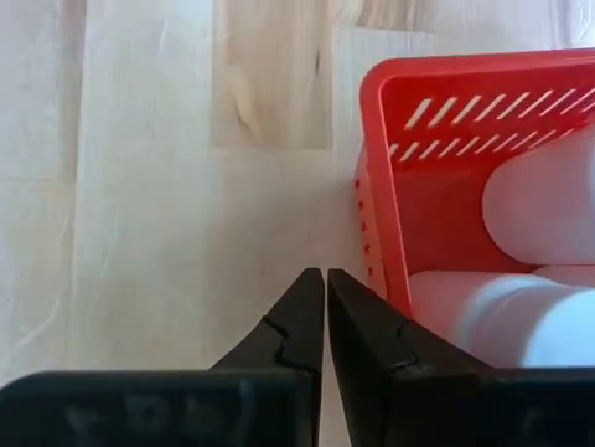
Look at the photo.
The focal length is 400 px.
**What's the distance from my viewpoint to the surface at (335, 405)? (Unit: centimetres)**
13.6 centimetres.

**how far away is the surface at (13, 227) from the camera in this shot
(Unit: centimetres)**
12.8 centimetres.

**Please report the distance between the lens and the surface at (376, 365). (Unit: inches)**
2.6 inches.

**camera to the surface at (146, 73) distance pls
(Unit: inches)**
5.5 inches.

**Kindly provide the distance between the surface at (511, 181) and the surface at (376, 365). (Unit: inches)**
3.7 inches.

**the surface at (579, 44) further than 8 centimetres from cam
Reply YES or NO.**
YES.

